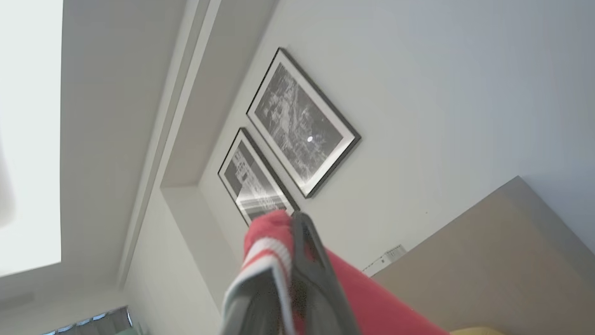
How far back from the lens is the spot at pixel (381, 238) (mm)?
1232 mm.
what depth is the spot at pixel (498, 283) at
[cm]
80.6 cm.
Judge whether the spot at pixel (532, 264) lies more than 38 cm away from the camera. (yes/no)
Yes.
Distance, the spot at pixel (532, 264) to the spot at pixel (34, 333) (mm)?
3645 mm.
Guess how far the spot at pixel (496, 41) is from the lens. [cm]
92.1 cm.
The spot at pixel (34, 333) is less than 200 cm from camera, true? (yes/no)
No.
